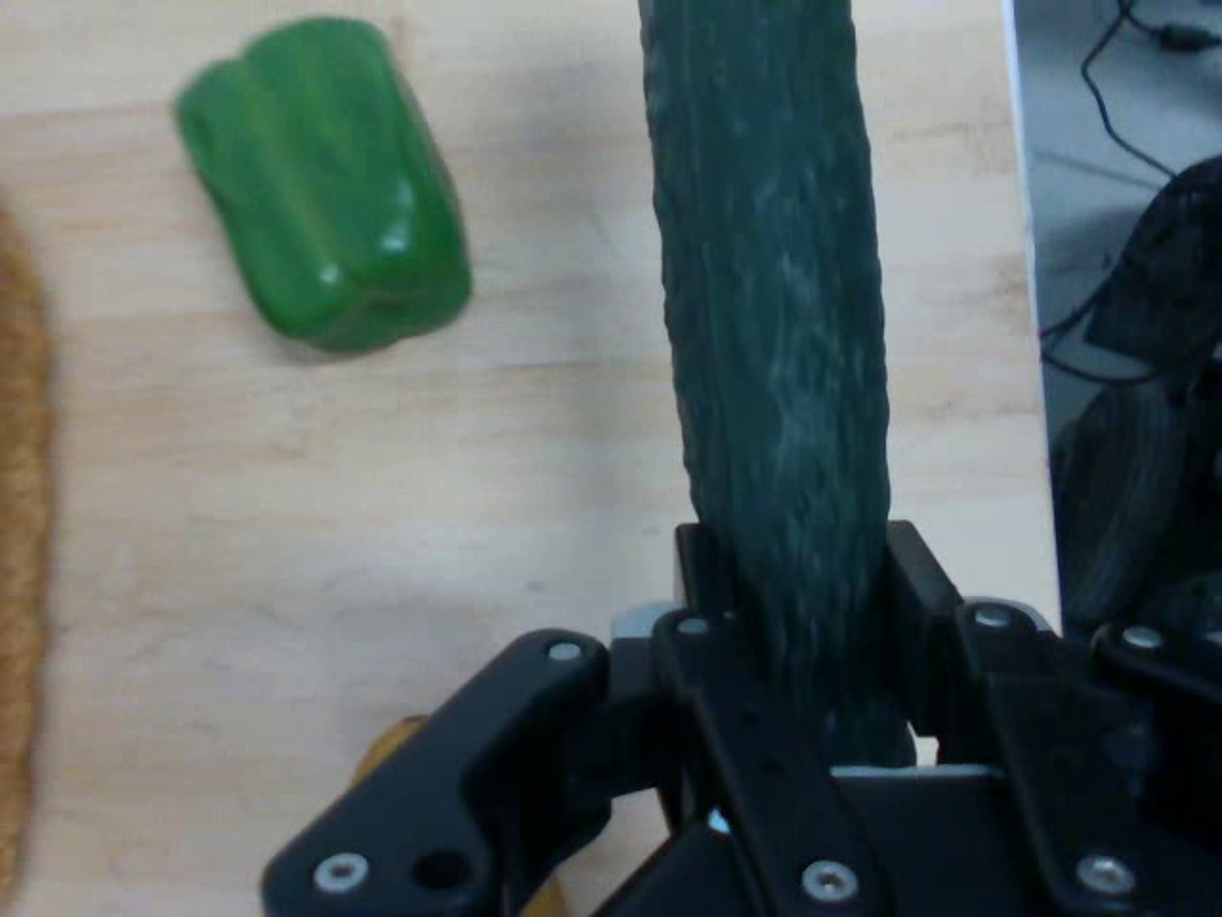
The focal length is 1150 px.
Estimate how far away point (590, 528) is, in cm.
31.9
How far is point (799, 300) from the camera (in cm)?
17.1
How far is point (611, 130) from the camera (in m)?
0.34
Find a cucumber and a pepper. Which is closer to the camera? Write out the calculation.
Cucumber: pixel (776, 325), depth ≈ 17.2 cm
Pepper: pixel (331, 186), depth ≈ 29.4 cm
Depths: 17.2 < 29.4
Answer: cucumber
